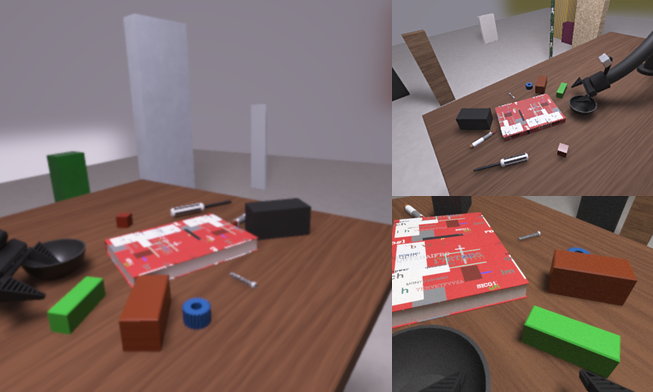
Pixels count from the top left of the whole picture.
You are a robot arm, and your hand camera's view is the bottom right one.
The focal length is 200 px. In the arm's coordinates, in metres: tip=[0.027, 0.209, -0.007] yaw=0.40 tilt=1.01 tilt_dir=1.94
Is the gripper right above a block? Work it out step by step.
Block: at (572, 341)
Spot straight below the gripper: (519, 389)
Offset right in the image ≈ 0.041 m
Offset up in the image ≈ 0.025 m
Image right, in the arm's axes = (cos(yaw), sin(yaw)) = (cos(0.40), sin(0.40)) = (0.921, 0.389)
Image up, in the arm's axes = (-sin(yaw), cos(yaw)) = (-0.389, 0.921)
Move = offset right × image right + offset up × image up = 0.041 × (0.921, 0.389) + 0.025 × (-0.389, 0.921) = (0.028, 0.039) m
Target = tip + move = (0.027, 0.209) + (0.028, 0.039) = (0.055, 0.248) m
Distance to move = √(0.028² + 0.039²) = 0.048 m
Lined up (within 0.02 m)? 0.048 ≥ 0.02, so no
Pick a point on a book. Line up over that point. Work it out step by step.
Book: at (446, 270)
Spot straight below the gripper: (519, 389)
Offset right in the image ≈ -0.081 m
Offset up in the image ≈ 0.119 m
Image right, in the arm's axes = (cos(yaw), sin(yaw)) = (cos(0.40), sin(0.40)) = (0.921, 0.389)
Image up, in the arm's axes = (-sin(yaw), cos(yaw)) = (-0.389, 0.921)
Move = offset right × image right + offset up × image up = -0.081 × (0.921, 0.389) + 0.119 × (-0.389, 0.921) = (-0.121, 0.078) m
Target = tip + move = (0.027, 0.209) + (-0.121, 0.078) = (-0.094, 0.287) m
Distance to move = √((-0.121)² + 0.078²) = 0.144 m
Lined up before moving (within 0.02 m)? 0.144 ≥ 0.02, so no
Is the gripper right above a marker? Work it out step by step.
Marker: at (412, 211)
Spot straight below the gripper: (519, 389)
Offset right in the image ≈ -0.195 m
Offset up in the image ≈ 0.317 m
Image right, in the arm's axes = (cos(yaw), sin(yaw)) = (cos(0.40), sin(0.40)) = (0.921, 0.389)
Image up, in the arm's axes = (-sin(yaw), cos(yaw)) = (-0.389, 0.921)
Move = offset right × image right + offset up × image up = -0.195 × (0.921, 0.389) + 0.317 × (-0.389, 0.921) = (-0.303, 0.216) m
Target = tip + move = (0.027, 0.209) + (-0.303, 0.216) = (-0.276, 0.425) m
Distance to move = √((-0.303)² + 0.216²) = 0.372 m
Lined up (within 0.02 m)? 0.372 ≥ 0.02, so no
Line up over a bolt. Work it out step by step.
Bolt: at (530, 236)
Spot straight below the gripper: (519, 389)
Offset right in the image ≈ 0.029 m
Offset up in the image ≈ 0.246 m
Image right, in the arm's axes = (cos(yaw), sin(yaw)) = (cos(0.40), sin(0.40)) = (0.921, 0.389)
Image up, in the arm's axes = (-sin(yaw), cos(yaw)) = (-0.389, 0.921)
Move = offset right × image right + offset up × image up = 0.029 × (0.921, 0.389) + 0.246 × (-0.389, 0.921) = (-0.069, 0.238) m
Target = tip + move = (0.027, 0.209) + (-0.069, 0.238) = (-0.042, 0.447) m
Distance to move = √((-0.069)² + 0.238²) = 0.248 m
Lined up before moving (within 0.02 m)? 0.248 ≥ 0.02, so no
